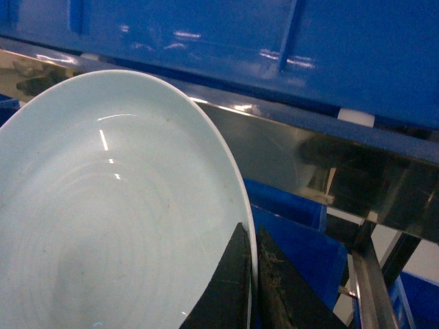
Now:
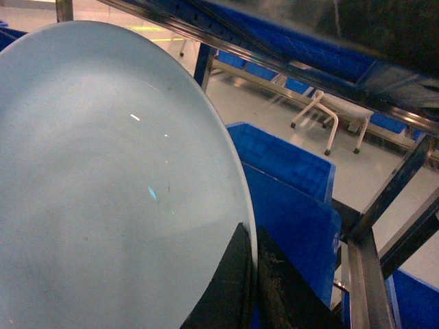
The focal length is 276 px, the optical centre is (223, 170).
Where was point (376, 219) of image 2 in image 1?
[373, 229]
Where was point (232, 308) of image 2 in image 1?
on the gripper
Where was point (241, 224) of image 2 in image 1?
on the gripper
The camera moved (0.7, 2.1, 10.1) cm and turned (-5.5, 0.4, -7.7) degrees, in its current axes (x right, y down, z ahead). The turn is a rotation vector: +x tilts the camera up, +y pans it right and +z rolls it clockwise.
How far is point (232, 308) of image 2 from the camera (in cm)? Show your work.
In image 1: it moves with the camera, so can't triangulate
Depth by eye ≈ 6.4 cm
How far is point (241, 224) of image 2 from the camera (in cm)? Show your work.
In image 1: it moves with the camera, so can't triangulate
Depth by eye ≈ 9.0 cm
